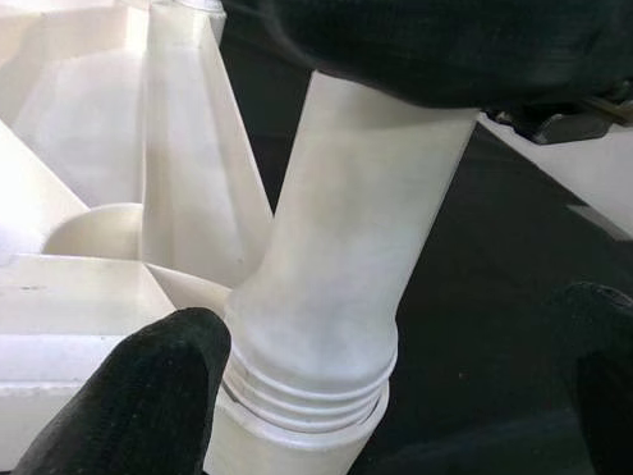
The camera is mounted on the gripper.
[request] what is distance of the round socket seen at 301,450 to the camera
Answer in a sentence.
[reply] The image puts the round socket seen at 301,450 at a depth of 16.7 centimetres.
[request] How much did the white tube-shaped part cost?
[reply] Can't tell from the photo.
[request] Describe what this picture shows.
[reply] A white tube-shaped part with a ribbed end sits at a round opening beside a white ribbed structure, with black gripper fingers around it and a dark background.
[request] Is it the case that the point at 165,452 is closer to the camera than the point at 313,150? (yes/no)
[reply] Yes
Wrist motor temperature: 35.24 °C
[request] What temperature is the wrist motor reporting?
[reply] The wrist motor is reporting 35.24 °C.
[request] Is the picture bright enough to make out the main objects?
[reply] Yes, the light is good enough to see the main objects clearly, though the picture is a little soft.
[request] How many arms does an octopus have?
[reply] An octopus has eight arms.
